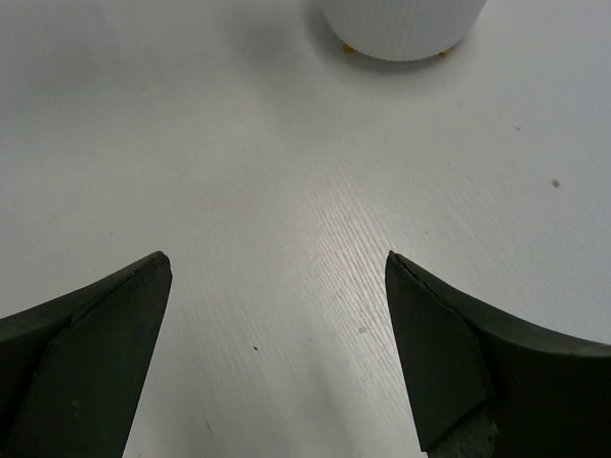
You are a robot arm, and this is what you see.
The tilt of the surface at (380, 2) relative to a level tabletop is 89 degrees.
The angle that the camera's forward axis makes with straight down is 18 degrees.
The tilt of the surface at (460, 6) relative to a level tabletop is 89 degrees.
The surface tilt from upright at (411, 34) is 3 degrees.
